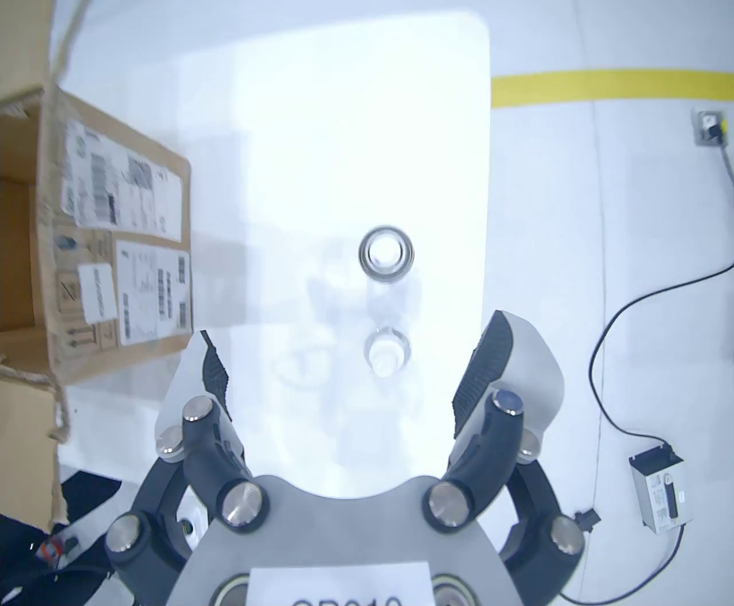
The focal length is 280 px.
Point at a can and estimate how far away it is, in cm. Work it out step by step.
Position in the image: (386, 252)
Edge pixels: (359, 254), (414, 254)
Span in pixels = 414 - 359 = 55 px
Real span: about 4.4 cm
Depth = focal length * real span / span in pixels = 280 * 4.4 / 55 = 22.4 cm
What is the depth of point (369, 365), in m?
0.322
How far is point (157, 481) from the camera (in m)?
0.073
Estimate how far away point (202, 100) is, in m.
0.326
